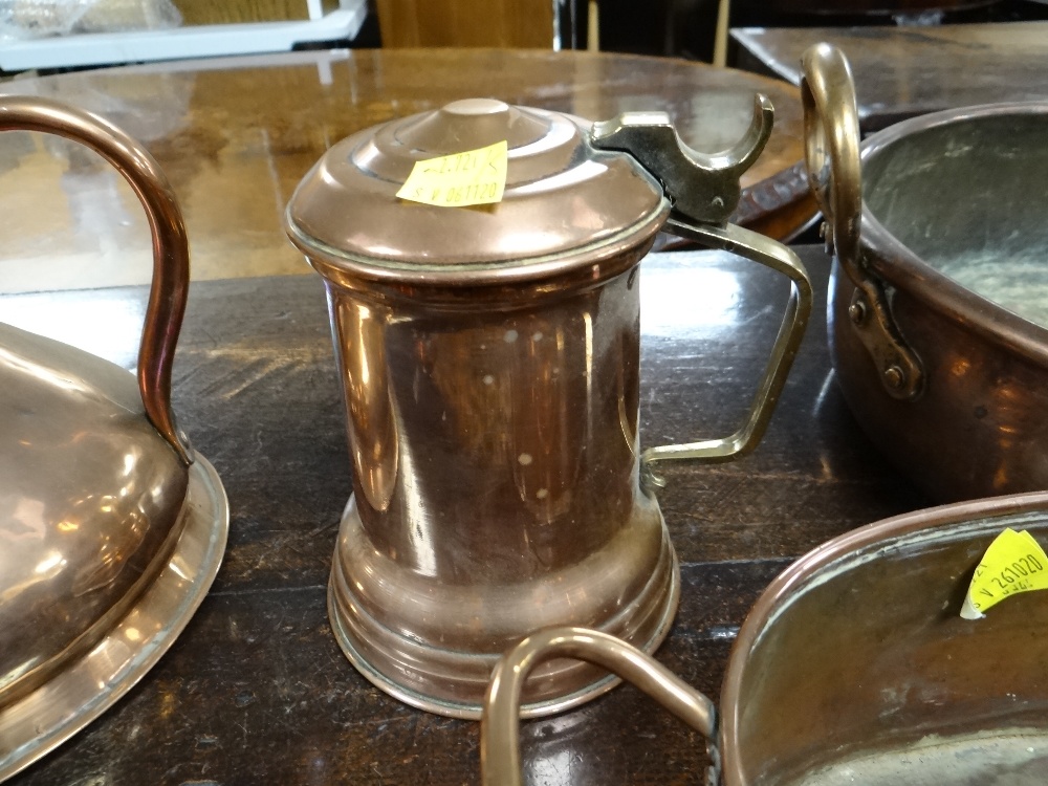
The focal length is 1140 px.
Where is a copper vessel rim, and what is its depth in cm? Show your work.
Location: (476, 269)
Edge pixels: (315, 266), (661, 225)
Size in pixels = sqrt((661 - 315)^2 + (266 - 225)^2) = 348 px
Physical size: about 9.3 cm
Distance from the camera = focal length * physical size / size in pixels = 1140 * 9.3 / 348 = 30.5 cm
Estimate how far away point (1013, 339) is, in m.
0.349
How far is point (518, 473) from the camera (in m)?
0.342
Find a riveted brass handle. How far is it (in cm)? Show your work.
Location: (712, 228)
Edge pixels: (661, 112), (752, 449)
Size in pixels = sqrt((752 - 661)^2 + (449 - 112)^2) = 349 px
Physical size: about 10.6 cm
Distance from the camera = focal length * physical size / size in pixels = 1140 * 10.6 / 349 = 34.6 cm
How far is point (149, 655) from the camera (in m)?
0.387
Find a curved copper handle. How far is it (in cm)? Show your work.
Location: (848, 211)
Edge pixels: (813, 47), (895, 396)
Size in pixels = sqrt((895 - 813)^2 + (396 - 47)^2) = 359 px
Physical size: about 11.8 cm
Distance from the camera = focal length * physical size / size in pixels = 1140 * 11.8 / 359 = 37.5 cm
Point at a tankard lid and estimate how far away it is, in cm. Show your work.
Location: (474, 237)
Edge pixels: (288, 205), (659, 187)
Size in pixels = sqrt((659 - 288)^2 + (205 - 187)^2) = 371 px
Physical size: about 10.3 cm
Distance from the camera = focal length * physical size / size in pixels = 1140 * 10.3 / 371 = 31.6 cm
